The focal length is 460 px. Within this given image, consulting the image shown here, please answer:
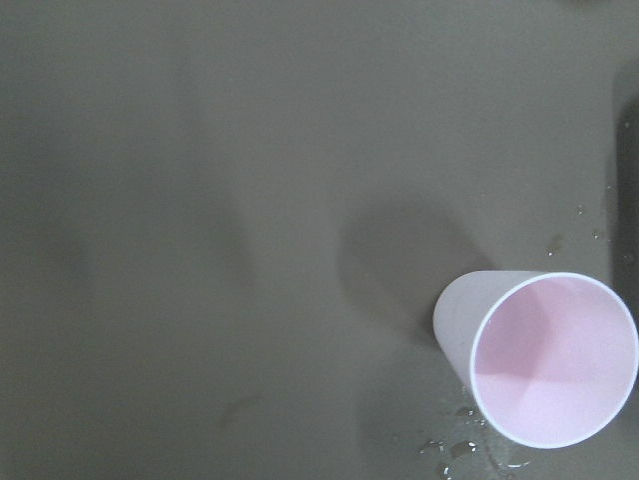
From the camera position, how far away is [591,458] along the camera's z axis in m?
0.295

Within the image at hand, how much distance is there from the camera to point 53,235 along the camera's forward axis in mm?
255

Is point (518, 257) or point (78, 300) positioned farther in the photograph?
point (518, 257)

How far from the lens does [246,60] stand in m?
0.260

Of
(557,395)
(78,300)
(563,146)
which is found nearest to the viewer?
(557,395)

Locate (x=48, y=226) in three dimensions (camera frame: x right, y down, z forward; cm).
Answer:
(-14.9, -0.9, 25.5)

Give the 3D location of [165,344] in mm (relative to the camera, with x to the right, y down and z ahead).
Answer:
(-88, 58, 265)

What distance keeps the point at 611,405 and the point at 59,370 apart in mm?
285

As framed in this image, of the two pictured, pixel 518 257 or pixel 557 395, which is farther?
pixel 518 257

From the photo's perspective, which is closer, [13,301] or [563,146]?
[13,301]

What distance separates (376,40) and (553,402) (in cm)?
21.7

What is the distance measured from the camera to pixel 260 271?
10.52 inches

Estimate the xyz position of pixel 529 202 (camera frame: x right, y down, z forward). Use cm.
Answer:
(12.6, -2.4, 27.9)

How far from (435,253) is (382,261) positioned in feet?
0.106

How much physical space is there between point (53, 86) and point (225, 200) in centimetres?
11.0

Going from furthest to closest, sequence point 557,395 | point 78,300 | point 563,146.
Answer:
1. point 563,146
2. point 78,300
3. point 557,395

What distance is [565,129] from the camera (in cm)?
27.9

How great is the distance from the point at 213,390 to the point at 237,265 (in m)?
0.074

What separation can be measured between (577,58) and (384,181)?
0.138m

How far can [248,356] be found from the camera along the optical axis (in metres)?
0.270

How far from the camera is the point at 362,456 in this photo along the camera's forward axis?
280 mm

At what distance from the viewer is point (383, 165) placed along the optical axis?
0.271m

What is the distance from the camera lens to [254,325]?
0.882ft
